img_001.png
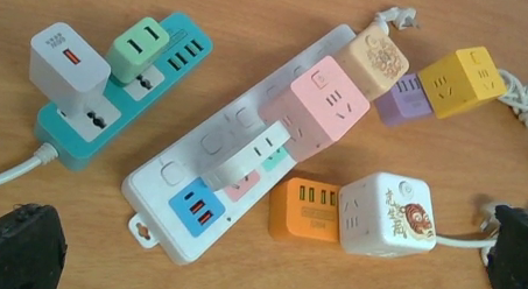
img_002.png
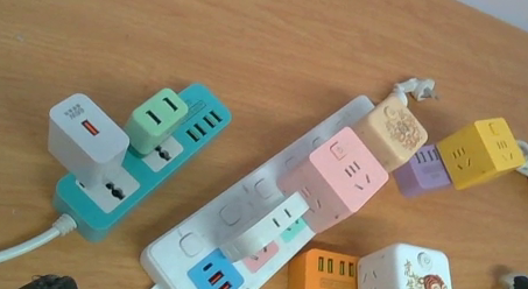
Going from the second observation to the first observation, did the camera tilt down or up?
down
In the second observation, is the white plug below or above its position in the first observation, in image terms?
below
